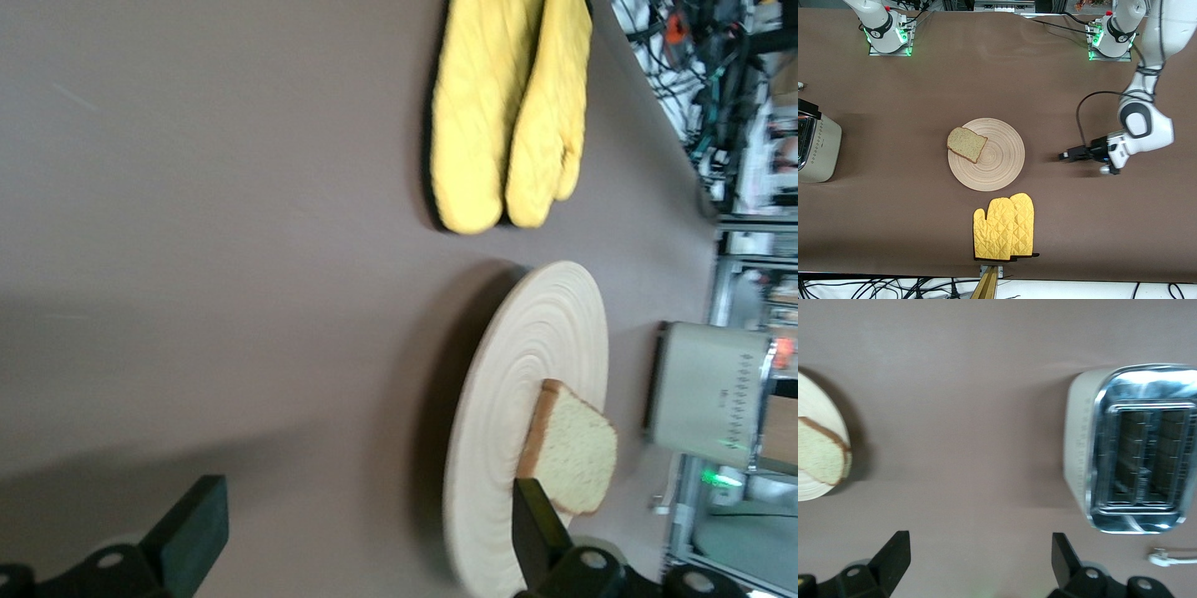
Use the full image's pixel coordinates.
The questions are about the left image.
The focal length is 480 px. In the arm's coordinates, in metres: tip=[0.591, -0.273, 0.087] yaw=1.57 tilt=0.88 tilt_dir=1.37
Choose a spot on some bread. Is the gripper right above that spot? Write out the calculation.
Bread: at (581, 453)
Where the gripper would land: (230, 413)
Offset right in the image ~ 0.330 m
Offset up in the image ~ -0.159 m
Image right, in the arm's axes = (cos(yaw), sin(yaw)) = (cos(1.57), sin(1.57)) = (0.001, 1.000)
Image up, in the arm's axes = (-sin(yaw), cos(yaw)) = (-1.000, 0.001)
Move = offset right * image right + offset up * image up = 0.330 * (0.001, 1.000) + (-0.159) * (-1.000, 0.001) = (0.159, 0.330) m
Goal = tip + move = (0.591, -0.273) + (0.159, 0.330) = (0.750, 0.057) m
Length of the move = sqrt(0.159**2 + 0.330**2) = 0.366 m
Lined up (within 0.02 m)? 0.366 >= 0.02, so no
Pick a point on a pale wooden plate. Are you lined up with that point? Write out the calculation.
Pale wooden plate: at (523, 373)
Where the gripper would land: (230, 413)
Offset right in the image ~ 0.244 m
Offset up in the image ~ -0.054 m (measured in the arm's xy plane; from this camera angle, the point appears above the landing spot)
Image right, in the arm's axes = (cos(yaw), sin(yaw)) = (cos(1.57), sin(1.57)) = (0.001, 1.000)
Image up, in the arm's axes = (-sin(yaw), cos(yaw)) = (-1.000, 0.001)
Move = offset right * image right + offset up * image up = 0.244 * (0.001, 1.000) + (-0.054) * (-1.000, 0.001) = (0.054, 0.244) m
Goal = tip + move = (0.591, -0.273) + (0.054, 0.244) = (0.645, -0.029) m
Length of the move = sqrt(0.054**2 + 0.244**2) = 0.250 m
Lined up (within 0.02 m)? 0.250 >= 0.02, so no
